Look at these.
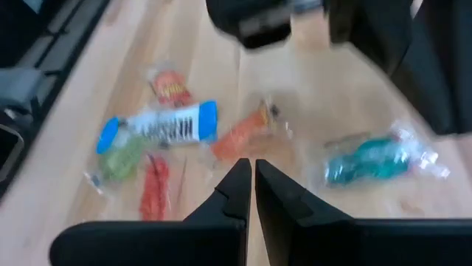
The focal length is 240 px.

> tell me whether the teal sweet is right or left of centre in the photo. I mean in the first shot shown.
right
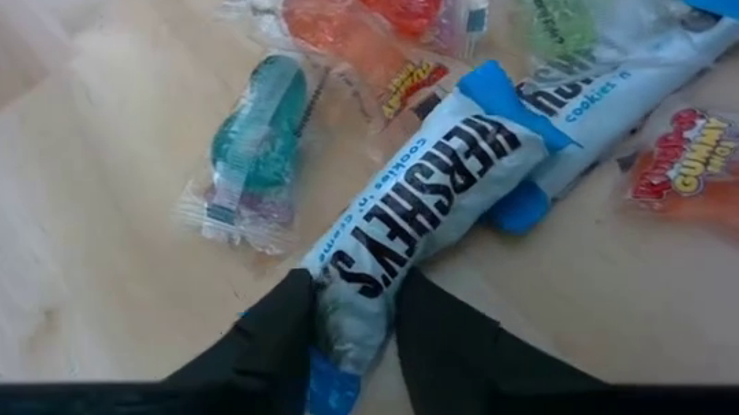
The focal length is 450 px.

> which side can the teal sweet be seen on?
left
